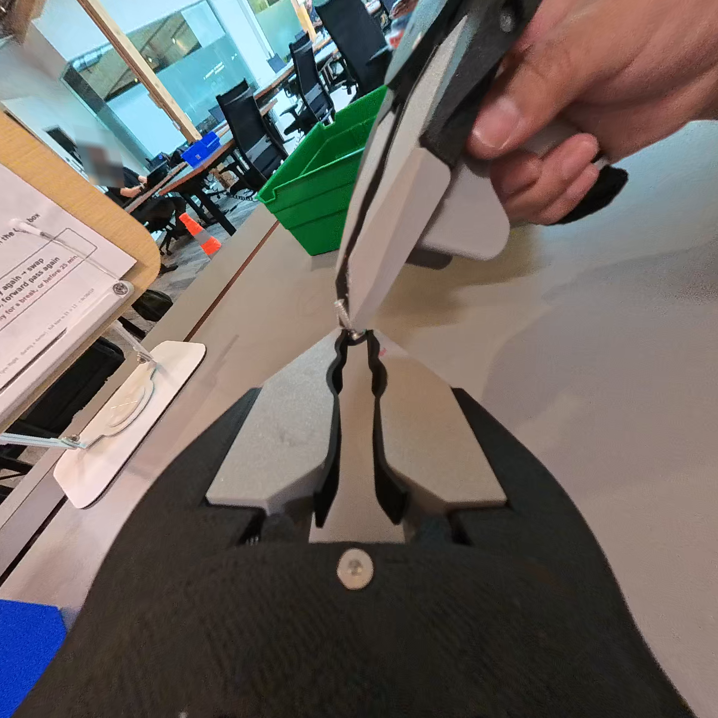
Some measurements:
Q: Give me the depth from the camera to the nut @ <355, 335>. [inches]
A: 5.2 inches
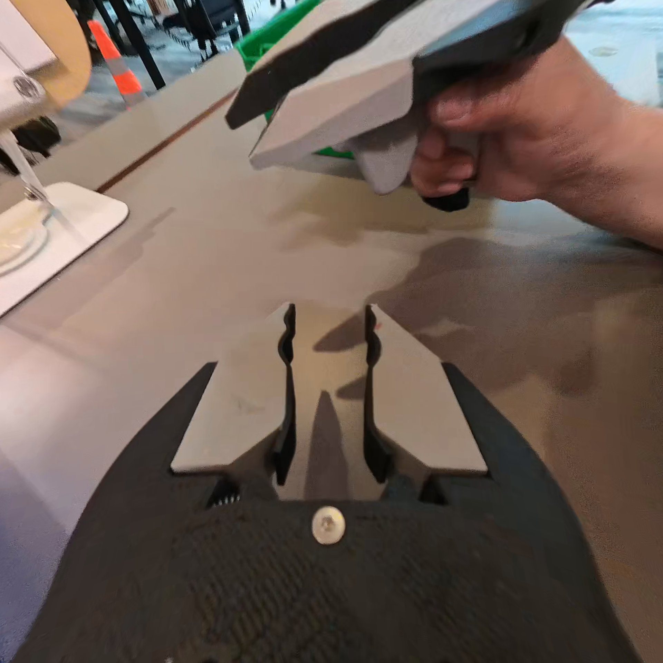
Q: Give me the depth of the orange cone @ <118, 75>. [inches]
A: 52.0 inches
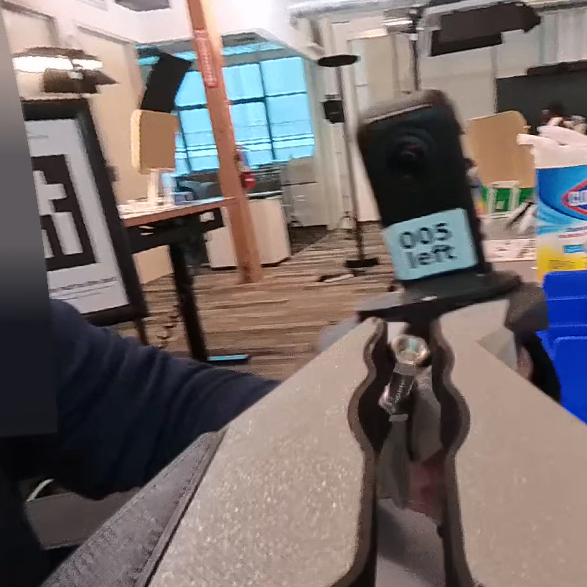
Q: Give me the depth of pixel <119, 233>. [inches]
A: 37.1 inches
